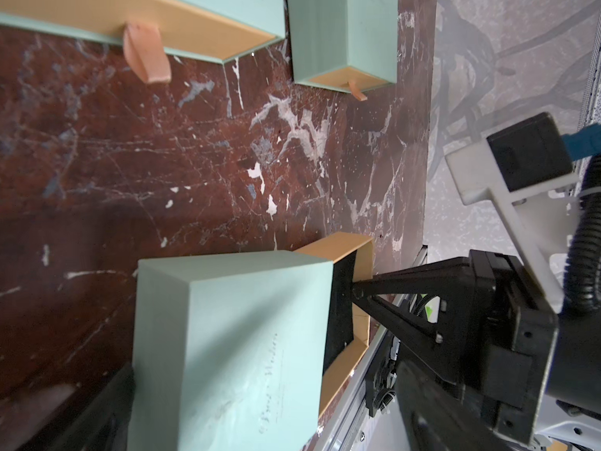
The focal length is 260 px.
(1) Before grasping, the arm should get the marble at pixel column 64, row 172 into the image centre. Should the camera yaw left or right?
(A) right
(B) left
Solution: B
(2) Suppose the marble stays put and the gripper edges right from the camera's view. Does the gap between them shrink?
(A) no
(B) yes
Solution: A
